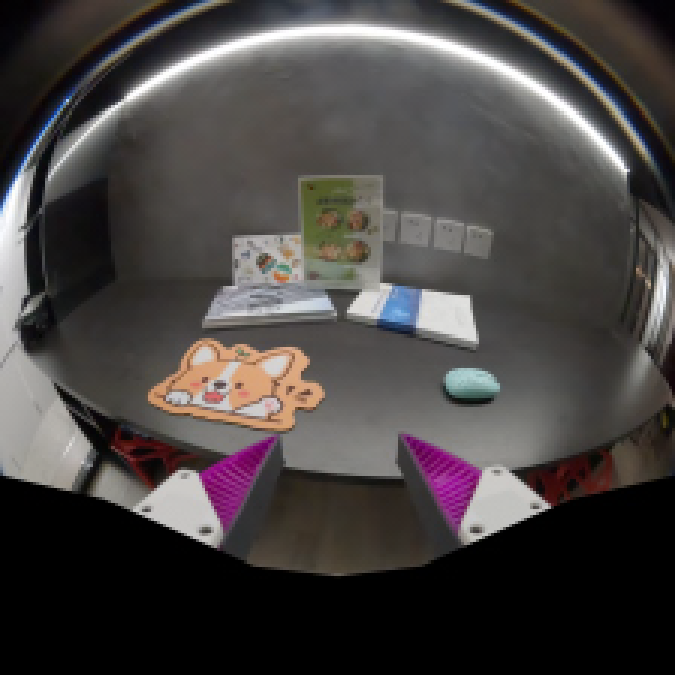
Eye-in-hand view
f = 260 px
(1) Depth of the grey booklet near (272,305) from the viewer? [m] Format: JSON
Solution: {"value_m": 0.612}
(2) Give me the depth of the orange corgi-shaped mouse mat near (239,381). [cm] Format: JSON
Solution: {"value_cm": 38.8}
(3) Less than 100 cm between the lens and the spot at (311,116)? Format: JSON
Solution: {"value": true}
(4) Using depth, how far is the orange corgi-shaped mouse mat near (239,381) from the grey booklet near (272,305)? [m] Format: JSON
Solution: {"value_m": 0.265}
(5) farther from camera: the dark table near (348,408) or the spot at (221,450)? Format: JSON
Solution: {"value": "dark table near (348,408)"}
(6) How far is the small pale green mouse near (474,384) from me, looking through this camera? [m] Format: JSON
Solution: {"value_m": 0.374}
